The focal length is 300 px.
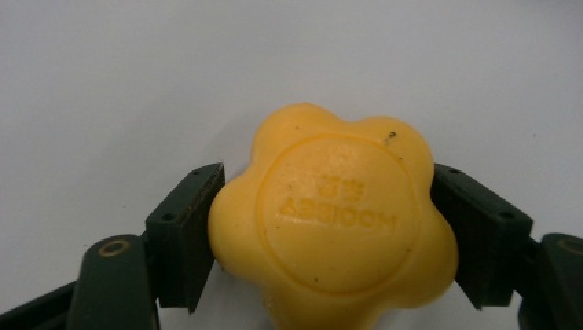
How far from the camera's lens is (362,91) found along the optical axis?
0.12m

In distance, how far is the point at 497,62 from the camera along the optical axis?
12.0 centimetres

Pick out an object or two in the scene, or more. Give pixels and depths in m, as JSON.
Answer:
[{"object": "yellow flower-shaped soap", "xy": [333, 220], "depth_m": 0.063}]

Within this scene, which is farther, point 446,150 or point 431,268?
point 446,150

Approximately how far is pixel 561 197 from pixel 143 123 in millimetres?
158

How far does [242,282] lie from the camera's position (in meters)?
0.10

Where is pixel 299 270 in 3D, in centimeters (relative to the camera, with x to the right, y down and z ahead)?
(0.2, 2.2, 6.2)

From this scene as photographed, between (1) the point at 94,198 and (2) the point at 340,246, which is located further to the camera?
(1) the point at 94,198

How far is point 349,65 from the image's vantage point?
0.12 metres

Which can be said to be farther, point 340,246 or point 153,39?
point 153,39

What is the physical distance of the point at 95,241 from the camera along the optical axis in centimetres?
10.4

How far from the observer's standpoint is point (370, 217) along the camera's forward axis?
0.208 feet

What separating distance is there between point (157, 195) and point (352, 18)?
0.11m

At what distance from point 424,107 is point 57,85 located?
0.15 m

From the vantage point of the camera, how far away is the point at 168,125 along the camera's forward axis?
114 mm

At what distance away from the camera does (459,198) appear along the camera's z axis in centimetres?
7.3

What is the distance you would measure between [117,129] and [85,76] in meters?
0.03

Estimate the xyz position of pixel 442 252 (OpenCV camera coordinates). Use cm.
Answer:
(3.4, 1.9, 6.5)
